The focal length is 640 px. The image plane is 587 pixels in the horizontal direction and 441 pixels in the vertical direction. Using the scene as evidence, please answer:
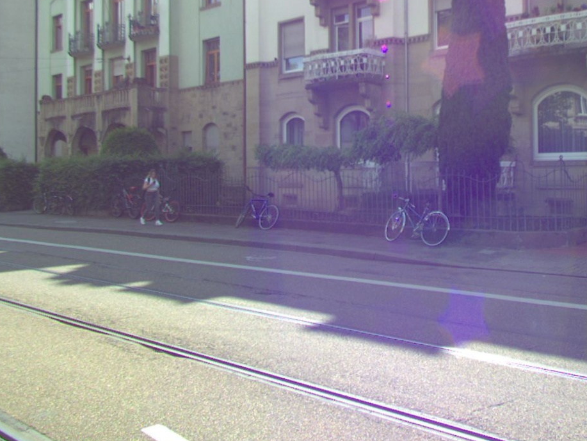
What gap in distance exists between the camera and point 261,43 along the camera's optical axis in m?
25.9

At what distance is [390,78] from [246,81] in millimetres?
7583

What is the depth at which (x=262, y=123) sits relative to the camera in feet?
85.5

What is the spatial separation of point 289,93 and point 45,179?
389 inches

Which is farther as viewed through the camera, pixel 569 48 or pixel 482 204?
pixel 569 48

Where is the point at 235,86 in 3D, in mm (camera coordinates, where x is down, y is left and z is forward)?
(-5496, 2419, 27255)

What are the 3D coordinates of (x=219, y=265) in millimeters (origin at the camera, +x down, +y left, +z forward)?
(727, 1218, 11351)

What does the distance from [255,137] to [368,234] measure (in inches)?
501

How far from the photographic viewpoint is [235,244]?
47.5 feet

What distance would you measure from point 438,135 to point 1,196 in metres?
21.4

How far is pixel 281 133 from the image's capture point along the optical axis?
25711mm

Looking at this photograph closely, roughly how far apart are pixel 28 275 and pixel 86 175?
13619 mm

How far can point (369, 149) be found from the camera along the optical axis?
15.1 m

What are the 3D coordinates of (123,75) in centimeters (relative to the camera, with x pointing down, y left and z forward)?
(-706, 839, 3299)

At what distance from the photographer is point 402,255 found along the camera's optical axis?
39.3 feet

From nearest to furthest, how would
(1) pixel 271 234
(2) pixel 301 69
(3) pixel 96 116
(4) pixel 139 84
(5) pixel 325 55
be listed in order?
(1) pixel 271 234 → (5) pixel 325 55 → (2) pixel 301 69 → (4) pixel 139 84 → (3) pixel 96 116

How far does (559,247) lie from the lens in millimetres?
11654

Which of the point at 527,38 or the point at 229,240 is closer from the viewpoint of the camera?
the point at 229,240

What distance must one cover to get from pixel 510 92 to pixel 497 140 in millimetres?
1140

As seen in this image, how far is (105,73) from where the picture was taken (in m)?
34.3

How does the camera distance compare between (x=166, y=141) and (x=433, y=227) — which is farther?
(x=166, y=141)

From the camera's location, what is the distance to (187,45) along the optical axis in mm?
29667

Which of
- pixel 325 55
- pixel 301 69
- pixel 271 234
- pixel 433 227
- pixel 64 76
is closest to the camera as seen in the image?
pixel 433 227
